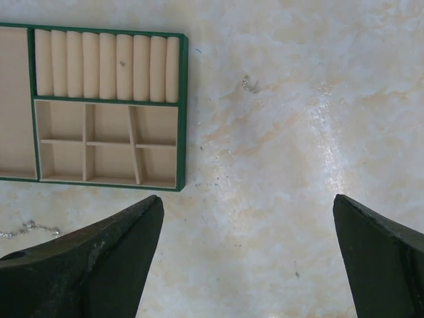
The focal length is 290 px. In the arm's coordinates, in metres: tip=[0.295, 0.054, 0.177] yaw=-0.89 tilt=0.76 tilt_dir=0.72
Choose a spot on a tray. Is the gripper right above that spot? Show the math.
Tray: pixel (182, 99)
Spot straight below the gripper: (255, 163)
Error right in the picture ≈ -0.072 m
Error up in the picture ≈ 0.066 m
Picture right, in the arm's axes = (cos(yaw), sin(yaw)) = (cos(-0.89), sin(-0.89)) = (0.629, -0.777)
Picture up, in the arm's axes = (-sin(yaw), cos(yaw)) = (0.777, 0.629)
Move = error right × picture right + error up × picture up = -0.072 × (0.629, -0.777) + 0.066 × (0.777, 0.629) = (0.006, 0.097) m
Goal = tip + move = (0.295, 0.054) + (0.006, 0.097) = (0.301, 0.151) m
Length of the move = √(0.006² + 0.097²) = 0.097 m
Lined up (within 0.02 m)? 0.097 ≥ 0.02, so no
